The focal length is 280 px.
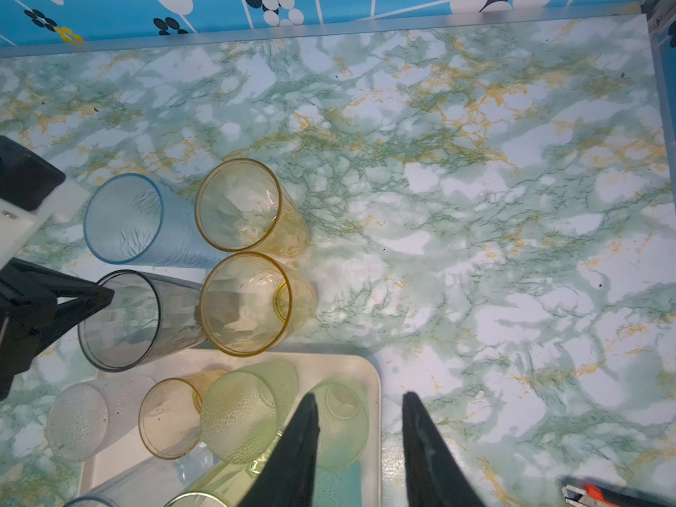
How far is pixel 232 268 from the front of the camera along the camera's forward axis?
27.3 cm

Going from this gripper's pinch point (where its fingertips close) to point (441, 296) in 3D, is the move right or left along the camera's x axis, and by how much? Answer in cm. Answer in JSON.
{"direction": "right", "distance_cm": 12.6}

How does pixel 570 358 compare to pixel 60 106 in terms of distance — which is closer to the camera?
pixel 570 358

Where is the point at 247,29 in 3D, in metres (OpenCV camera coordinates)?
(-0.149, -0.351, 0.477)

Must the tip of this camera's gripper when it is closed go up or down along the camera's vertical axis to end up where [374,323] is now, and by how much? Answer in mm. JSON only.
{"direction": "down", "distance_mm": 36}

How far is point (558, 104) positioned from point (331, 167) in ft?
1.039

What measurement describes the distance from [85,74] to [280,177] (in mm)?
395

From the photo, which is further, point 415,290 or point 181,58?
point 181,58

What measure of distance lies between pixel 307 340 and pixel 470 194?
27.9 cm

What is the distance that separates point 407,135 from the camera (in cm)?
39.0

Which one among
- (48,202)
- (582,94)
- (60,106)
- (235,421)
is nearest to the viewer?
(48,202)

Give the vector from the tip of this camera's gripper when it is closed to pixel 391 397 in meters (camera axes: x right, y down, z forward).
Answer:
(0.061, 0.117, 0.252)

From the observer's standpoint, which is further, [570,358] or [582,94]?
[582,94]

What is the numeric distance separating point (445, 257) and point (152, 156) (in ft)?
1.510

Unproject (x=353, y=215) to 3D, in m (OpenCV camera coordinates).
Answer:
(0.024, -0.050, 0.387)

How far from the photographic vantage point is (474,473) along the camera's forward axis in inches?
12.60

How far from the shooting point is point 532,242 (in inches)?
13.44

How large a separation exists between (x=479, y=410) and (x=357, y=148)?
1.149 feet

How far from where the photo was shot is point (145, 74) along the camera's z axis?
48.1 centimetres

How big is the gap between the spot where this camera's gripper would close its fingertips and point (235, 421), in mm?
229

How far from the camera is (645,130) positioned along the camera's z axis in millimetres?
334

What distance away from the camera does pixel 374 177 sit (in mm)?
390

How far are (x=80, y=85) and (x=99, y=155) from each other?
13.1 cm

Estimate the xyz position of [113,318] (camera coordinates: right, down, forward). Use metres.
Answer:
(-0.213, 0.058, 0.290)

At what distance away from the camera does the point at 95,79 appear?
497 millimetres

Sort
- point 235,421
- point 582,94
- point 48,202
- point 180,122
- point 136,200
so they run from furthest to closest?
point 180,122 > point 582,94 > point 136,200 > point 235,421 > point 48,202

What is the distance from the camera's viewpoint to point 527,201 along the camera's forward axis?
34.9 centimetres
